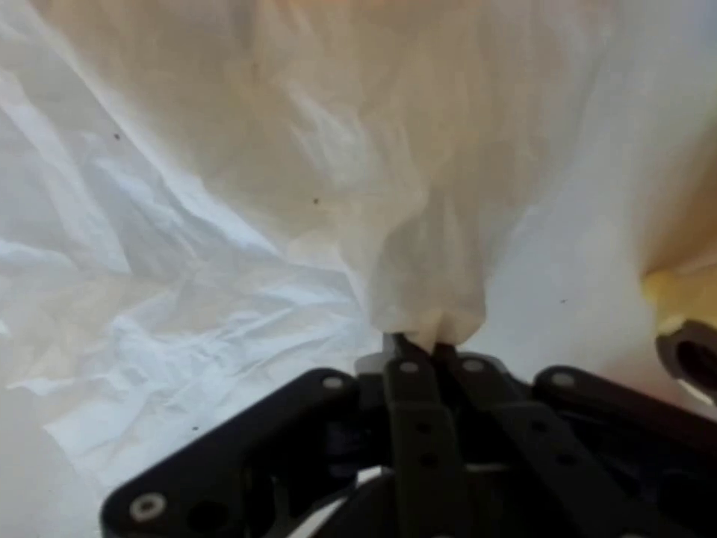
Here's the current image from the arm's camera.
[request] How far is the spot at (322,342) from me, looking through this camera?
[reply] 18.9 centimetres.
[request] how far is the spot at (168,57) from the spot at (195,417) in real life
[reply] 12.2 centimetres.
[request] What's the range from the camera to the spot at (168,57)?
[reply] 14.0 centimetres.
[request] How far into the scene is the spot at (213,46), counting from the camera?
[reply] 14.3 centimetres.
